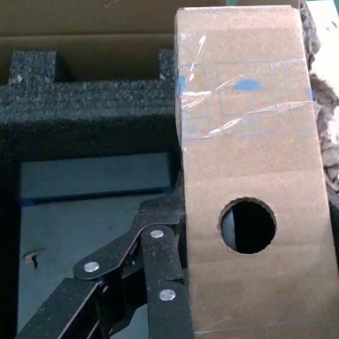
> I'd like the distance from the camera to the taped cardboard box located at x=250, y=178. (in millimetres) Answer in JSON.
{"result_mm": 129}
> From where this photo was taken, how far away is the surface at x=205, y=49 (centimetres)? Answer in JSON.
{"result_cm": 14.4}
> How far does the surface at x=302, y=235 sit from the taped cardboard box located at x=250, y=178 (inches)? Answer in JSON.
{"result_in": 1.0}
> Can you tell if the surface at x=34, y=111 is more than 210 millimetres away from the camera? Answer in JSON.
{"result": true}
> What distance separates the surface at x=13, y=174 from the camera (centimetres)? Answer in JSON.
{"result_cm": 41.5}
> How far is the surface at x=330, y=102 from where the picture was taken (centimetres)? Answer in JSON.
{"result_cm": 20.1}
